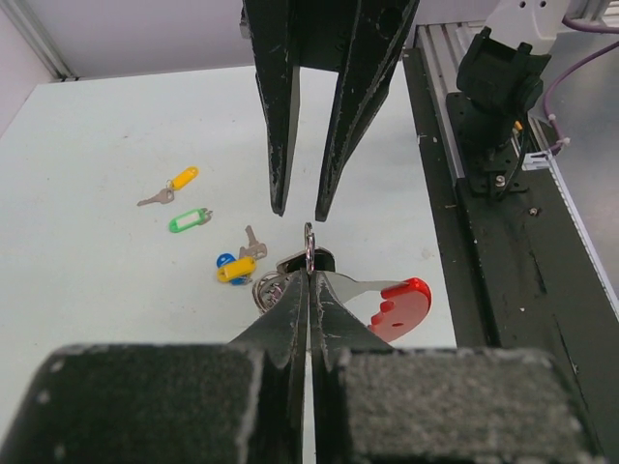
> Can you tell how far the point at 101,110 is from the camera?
66.4 cm
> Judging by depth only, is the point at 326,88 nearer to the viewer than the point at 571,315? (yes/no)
No
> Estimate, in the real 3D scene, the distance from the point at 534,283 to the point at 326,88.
43.4 cm
